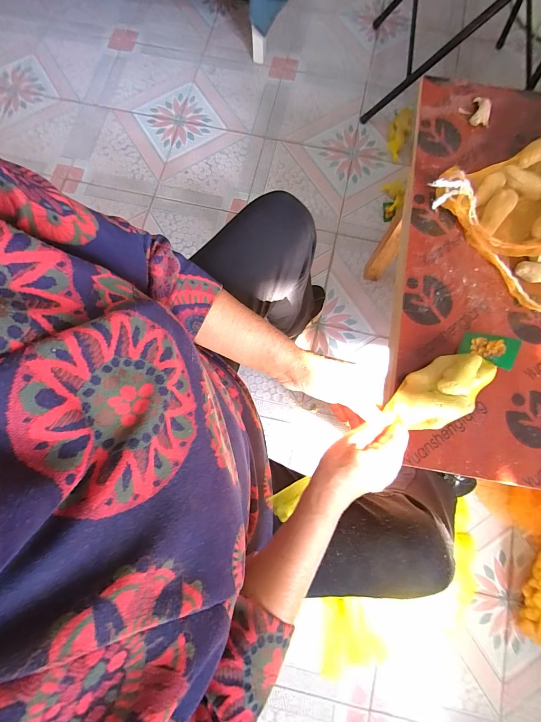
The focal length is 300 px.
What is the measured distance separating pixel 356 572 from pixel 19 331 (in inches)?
16.74

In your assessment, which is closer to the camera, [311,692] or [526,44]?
[311,692]

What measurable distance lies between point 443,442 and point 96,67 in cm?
169.4

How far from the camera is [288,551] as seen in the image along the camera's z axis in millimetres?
278

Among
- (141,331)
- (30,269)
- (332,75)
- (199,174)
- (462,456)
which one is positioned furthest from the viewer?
(332,75)

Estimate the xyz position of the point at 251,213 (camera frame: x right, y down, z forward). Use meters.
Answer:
(-0.029, -0.224, 0.456)

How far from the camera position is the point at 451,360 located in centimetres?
36.8

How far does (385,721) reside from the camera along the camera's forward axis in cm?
73.7

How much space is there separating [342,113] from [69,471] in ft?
4.49

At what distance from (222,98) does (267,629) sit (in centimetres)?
145.4

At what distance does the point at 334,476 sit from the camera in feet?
0.97

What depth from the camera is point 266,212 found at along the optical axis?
456 mm

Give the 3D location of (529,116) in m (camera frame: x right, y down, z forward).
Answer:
(0.430, -0.407, 0.498)

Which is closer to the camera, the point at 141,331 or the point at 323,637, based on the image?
the point at 141,331

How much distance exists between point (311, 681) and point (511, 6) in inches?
88.66

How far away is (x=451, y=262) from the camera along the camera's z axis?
1.405 ft

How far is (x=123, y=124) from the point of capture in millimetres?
1050

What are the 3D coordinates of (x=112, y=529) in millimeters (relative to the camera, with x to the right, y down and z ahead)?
(-82, 88, 157)

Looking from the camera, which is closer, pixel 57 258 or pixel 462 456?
pixel 57 258

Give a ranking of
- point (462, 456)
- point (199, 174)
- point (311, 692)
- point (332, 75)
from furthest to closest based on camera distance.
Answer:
point (332, 75) → point (199, 174) → point (311, 692) → point (462, 456)

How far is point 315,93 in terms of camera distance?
110.7cm

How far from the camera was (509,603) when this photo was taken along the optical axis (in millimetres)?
778

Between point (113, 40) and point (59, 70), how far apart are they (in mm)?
235
